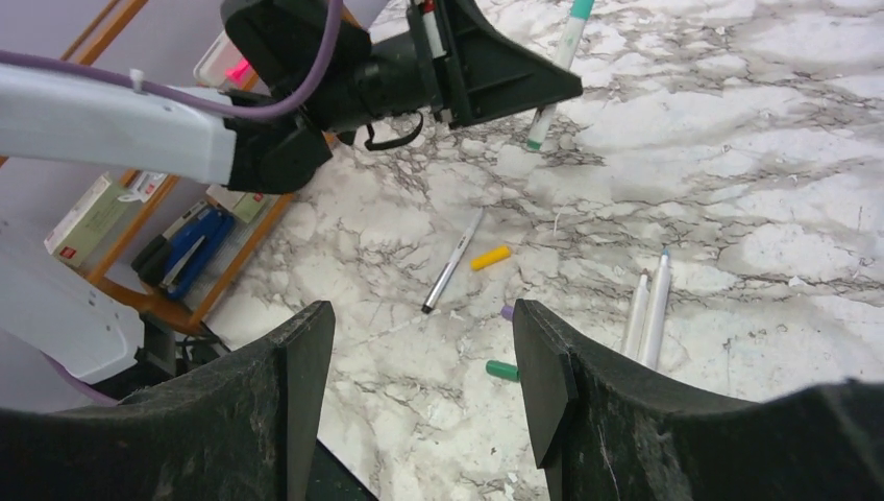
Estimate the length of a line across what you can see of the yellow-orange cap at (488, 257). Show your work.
Physical size ~ 4.3 cm
Opposite edges: (470, 266), (510, 248)
Apparent size = sqrt((510 - 470)**2 + (266 - 248)**2) = 44 px
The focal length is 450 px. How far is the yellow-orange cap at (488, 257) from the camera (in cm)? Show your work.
Distance = focal length * physical size / apparent size = 450 * 4.3 / 44 = 44.0 cm
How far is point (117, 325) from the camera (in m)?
0.411
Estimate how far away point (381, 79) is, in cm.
32.7
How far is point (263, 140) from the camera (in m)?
0.338
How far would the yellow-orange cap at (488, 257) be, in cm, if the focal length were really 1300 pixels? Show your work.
Distance = focal length * physical size / apparent size = 1300 * 4.3 / 44 = 127.0 cm
